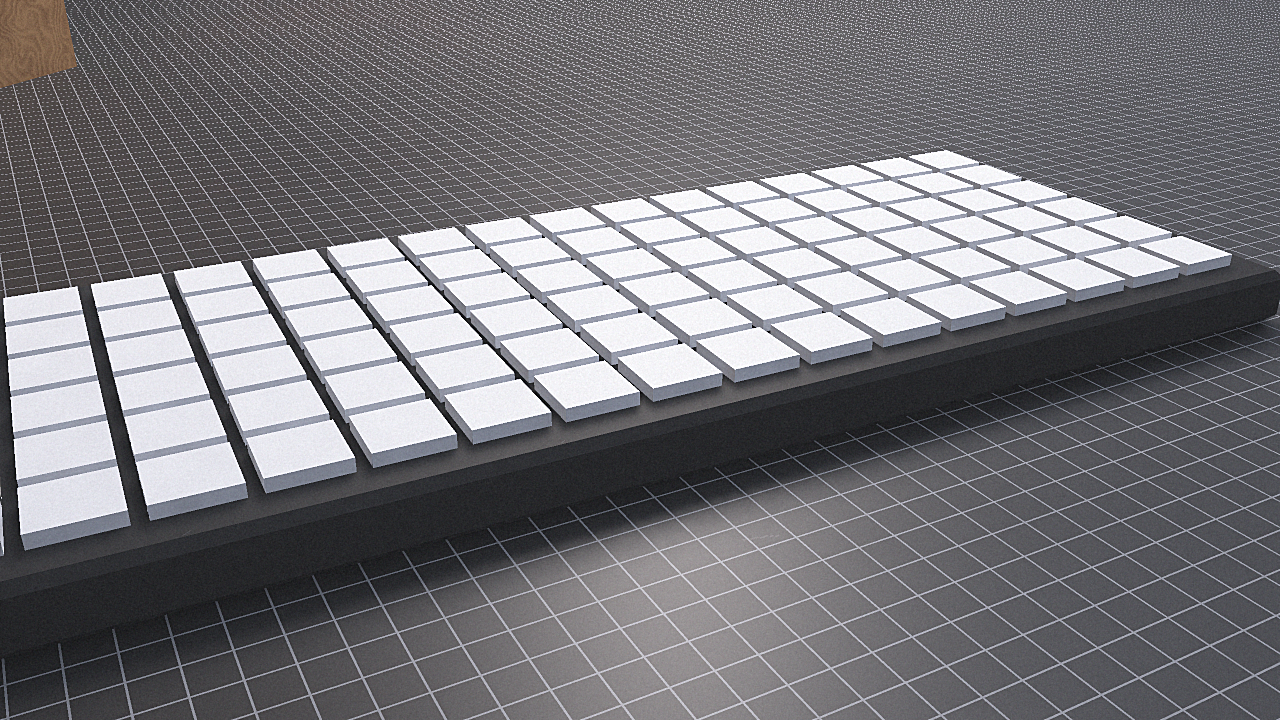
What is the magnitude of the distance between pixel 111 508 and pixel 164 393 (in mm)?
42

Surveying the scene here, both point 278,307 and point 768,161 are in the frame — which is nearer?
point 278,307

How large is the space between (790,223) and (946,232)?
0.042 metres

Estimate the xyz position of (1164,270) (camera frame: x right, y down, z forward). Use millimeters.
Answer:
(130, -22, 296)

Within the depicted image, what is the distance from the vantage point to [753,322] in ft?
0.893

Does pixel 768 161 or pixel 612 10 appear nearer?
pixel 768 161

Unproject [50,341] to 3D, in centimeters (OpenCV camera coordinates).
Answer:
(-12.7, -0.4, 25.7)

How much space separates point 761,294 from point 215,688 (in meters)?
0.151

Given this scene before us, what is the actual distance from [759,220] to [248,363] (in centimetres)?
14.9

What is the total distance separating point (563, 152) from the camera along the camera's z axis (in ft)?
1.494

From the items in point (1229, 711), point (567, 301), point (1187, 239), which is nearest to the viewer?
point (1229, 711)

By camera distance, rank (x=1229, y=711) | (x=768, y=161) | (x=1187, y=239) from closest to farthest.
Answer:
(x=1229, y=711) → (x=1187, y=239) → (x=768, y=161)

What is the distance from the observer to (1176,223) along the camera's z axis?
1.248 feet

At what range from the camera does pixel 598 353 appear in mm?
259

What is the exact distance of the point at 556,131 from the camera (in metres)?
0.484

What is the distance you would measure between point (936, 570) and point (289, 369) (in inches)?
5.27

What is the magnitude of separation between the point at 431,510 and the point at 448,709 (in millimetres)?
44

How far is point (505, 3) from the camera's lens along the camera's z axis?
0.779 meters

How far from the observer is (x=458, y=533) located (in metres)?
0.218

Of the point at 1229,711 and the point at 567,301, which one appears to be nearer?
the point at 1229,711

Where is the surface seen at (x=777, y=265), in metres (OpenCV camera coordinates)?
(0.034, -0.024, 0.299)

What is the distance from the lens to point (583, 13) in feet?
2.439

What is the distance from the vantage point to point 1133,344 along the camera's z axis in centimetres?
28.6
